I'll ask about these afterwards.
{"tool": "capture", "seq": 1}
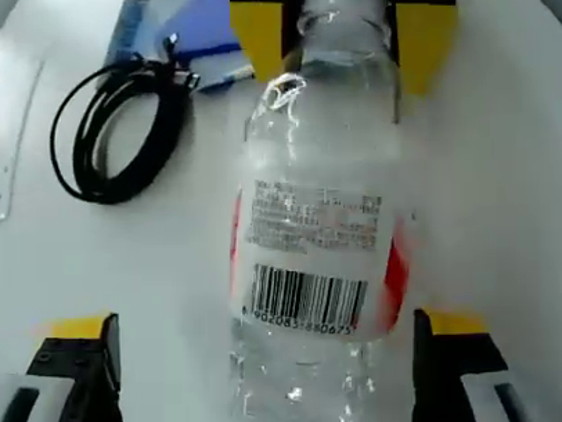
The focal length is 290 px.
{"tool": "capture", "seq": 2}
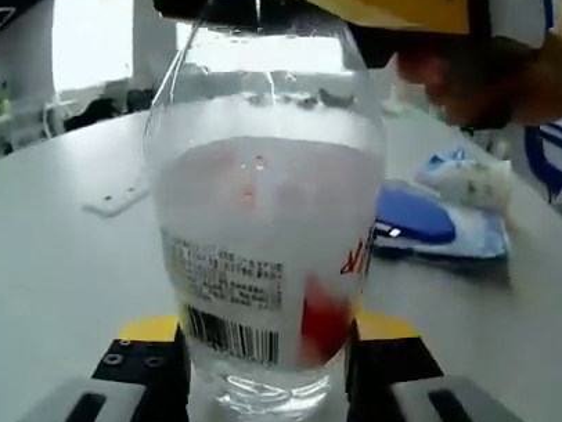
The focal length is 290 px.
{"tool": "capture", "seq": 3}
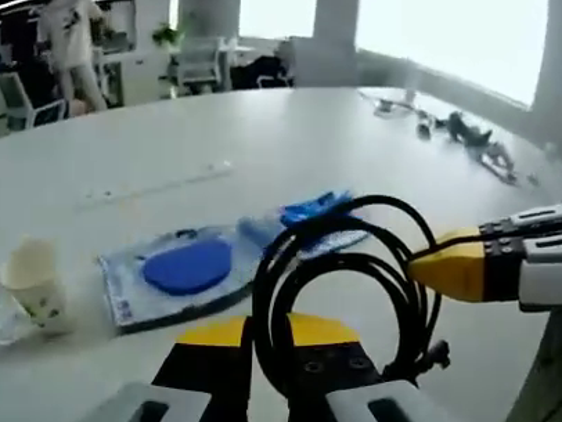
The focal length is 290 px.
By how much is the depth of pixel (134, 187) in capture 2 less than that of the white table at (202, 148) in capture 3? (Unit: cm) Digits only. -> 27.5
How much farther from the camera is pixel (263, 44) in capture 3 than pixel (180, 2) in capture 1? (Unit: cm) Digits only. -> 310.1
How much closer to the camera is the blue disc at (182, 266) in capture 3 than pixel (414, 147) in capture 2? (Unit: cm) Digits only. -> 25.9
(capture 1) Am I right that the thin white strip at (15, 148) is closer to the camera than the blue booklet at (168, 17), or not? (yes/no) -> no
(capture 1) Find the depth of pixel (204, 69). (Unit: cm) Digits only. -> 17.5
